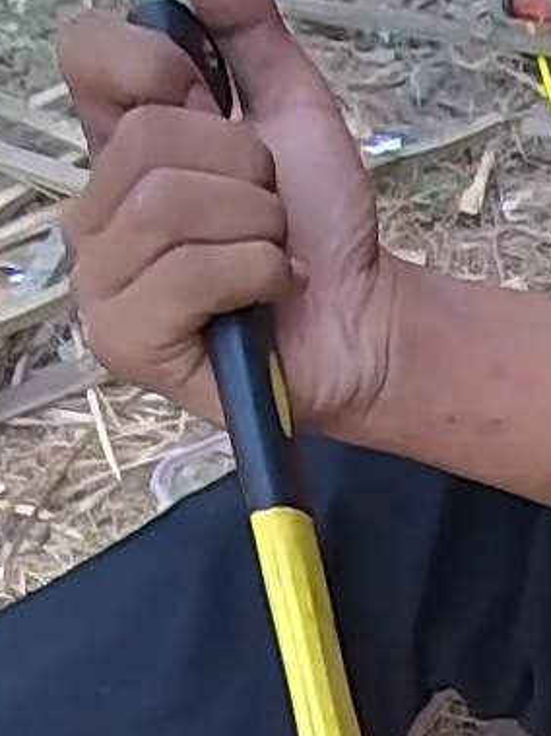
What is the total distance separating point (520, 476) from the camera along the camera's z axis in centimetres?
32.2

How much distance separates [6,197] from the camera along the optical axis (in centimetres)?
79.3

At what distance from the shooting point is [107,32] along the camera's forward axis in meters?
0.278

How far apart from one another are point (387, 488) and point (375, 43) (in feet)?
2.235

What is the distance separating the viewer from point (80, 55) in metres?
0.285

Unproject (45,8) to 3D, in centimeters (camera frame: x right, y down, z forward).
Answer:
(-21.4, -33.3, 108.2)

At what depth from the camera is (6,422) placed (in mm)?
675

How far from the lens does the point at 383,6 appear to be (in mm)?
1012

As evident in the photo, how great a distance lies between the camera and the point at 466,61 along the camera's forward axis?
2.987ft

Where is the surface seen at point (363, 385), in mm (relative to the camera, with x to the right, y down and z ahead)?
(25, 5, 307)

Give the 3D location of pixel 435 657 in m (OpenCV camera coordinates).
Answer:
(0.058, 0.105, 0.381)

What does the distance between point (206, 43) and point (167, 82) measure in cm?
3.7

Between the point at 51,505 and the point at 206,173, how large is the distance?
0.385m

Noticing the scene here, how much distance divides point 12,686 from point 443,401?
215mm

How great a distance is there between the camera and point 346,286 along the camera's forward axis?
309 millimetres

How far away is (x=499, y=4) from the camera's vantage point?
958 mm
